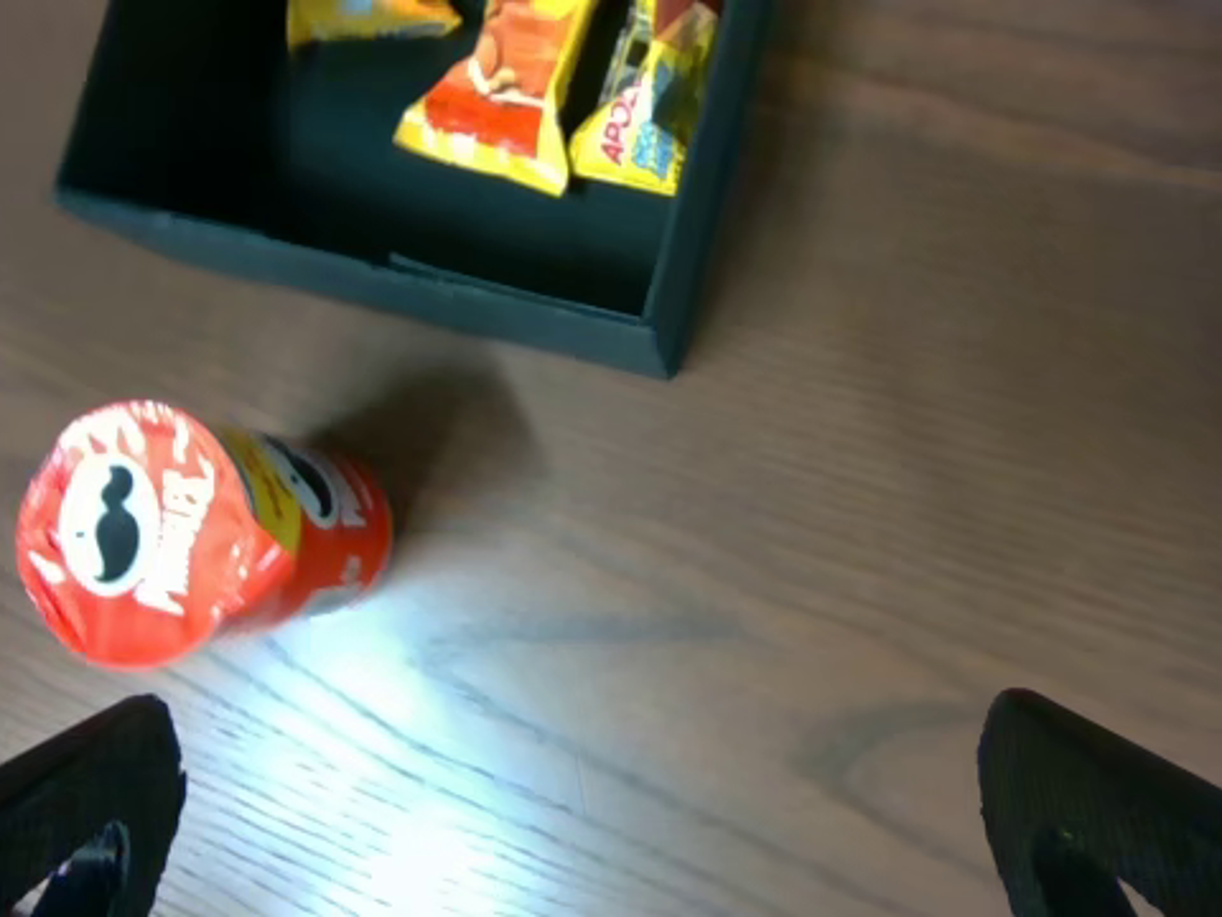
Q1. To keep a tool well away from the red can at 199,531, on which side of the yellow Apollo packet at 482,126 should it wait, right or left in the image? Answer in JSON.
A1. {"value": "right"}

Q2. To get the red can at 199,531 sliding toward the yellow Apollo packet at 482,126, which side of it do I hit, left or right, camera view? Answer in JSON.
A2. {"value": "left"}

